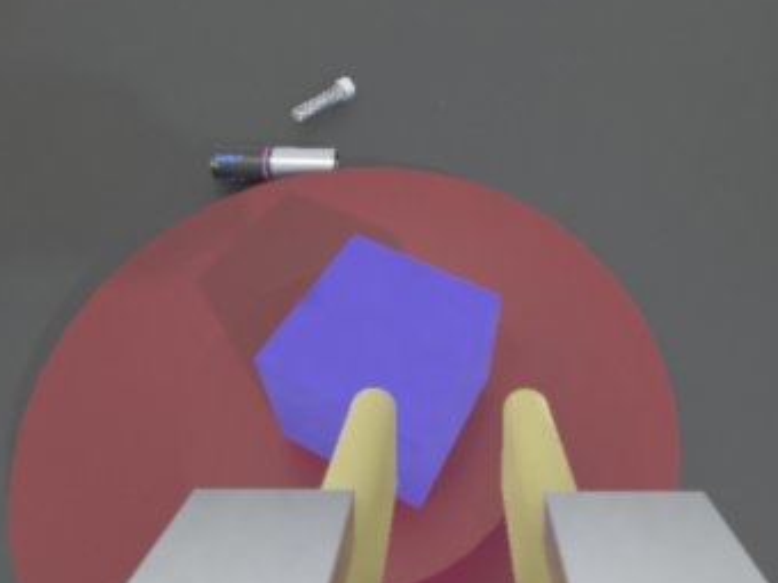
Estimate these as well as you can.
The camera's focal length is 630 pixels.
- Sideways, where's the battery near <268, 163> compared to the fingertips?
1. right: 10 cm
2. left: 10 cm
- 2.
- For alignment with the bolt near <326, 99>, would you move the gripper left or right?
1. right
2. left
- 2.
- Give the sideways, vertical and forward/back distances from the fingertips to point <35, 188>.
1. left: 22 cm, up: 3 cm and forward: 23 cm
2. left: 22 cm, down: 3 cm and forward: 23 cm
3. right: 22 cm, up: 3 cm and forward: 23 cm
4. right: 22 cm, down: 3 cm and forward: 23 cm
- 1.
